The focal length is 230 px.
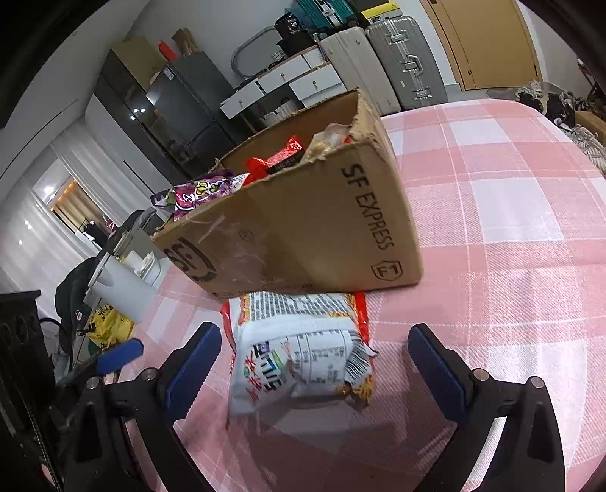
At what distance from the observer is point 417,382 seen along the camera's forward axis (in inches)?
4.67

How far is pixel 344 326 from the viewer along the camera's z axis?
11.9 cm

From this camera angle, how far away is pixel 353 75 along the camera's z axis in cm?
132.3

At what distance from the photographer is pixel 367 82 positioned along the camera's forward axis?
1346mm

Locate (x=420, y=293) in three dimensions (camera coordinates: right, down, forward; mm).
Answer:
(77, 23, 154)

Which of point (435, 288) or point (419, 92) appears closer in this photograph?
point (435, 288)

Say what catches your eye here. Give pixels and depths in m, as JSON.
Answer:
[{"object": "fridge", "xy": [182, 106], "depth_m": 1.771}, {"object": "noodle packet", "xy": [299, 356], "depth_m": 0.104}, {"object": "box", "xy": [303, 227], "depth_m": 0.127}]

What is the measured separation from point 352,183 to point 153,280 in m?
0.988

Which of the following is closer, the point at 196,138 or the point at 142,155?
the point at 196,138

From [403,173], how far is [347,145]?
0.196m

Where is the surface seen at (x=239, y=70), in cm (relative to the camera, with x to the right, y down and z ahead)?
(-80.5, -208.7, 178.7)

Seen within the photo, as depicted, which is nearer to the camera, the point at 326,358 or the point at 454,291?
the point at 326,358

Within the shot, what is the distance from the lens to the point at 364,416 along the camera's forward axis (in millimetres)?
122

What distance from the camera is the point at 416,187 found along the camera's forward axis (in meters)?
0.223

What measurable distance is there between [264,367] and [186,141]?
297.1cm

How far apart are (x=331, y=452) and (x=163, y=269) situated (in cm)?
96.0

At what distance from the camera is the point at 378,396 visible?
0.413 feet

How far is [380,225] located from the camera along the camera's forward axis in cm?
11.6
